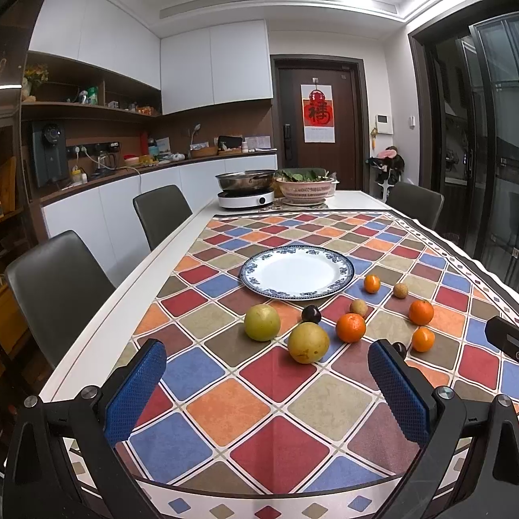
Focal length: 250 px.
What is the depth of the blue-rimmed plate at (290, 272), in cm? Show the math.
Actual size ≈ 21.4 cm
Edge pixels: (240, 272), (354, 272)
Size in pixels = 354 - 240 = 114 px
Distance = focal length * actual size / size in pixels = 250 * 21.4 / 114 = 46.9 cm
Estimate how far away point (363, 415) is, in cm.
20.2
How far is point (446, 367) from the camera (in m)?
0.231
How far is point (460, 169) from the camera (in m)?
1.950
